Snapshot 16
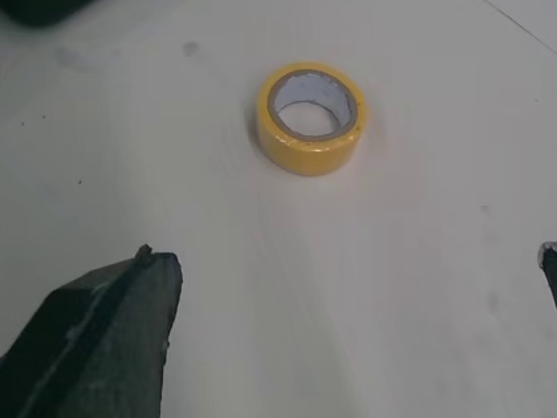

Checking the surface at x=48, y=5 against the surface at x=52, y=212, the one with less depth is the surface at x=52, y=212.
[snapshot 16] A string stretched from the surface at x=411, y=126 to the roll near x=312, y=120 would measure 4.5 cm.
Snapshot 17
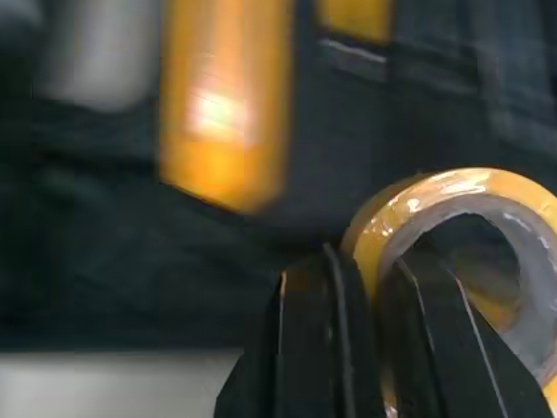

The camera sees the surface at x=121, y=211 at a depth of 16.2 cm.
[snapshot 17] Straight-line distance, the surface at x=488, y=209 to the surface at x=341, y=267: 2.8 cm.
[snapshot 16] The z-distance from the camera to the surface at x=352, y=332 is 18.7 cm.
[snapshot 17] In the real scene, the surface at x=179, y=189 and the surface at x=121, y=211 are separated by 1.8 cm, point to point.
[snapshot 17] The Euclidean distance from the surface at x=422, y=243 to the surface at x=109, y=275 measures 9.2 cm.
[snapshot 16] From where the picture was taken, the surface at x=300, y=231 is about 20.2 cm away.
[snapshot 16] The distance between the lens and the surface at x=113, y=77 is 22.6 cm.
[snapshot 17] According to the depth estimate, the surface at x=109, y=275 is 15.5 cm from the camera.
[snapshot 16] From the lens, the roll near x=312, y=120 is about 22.3 cm away.
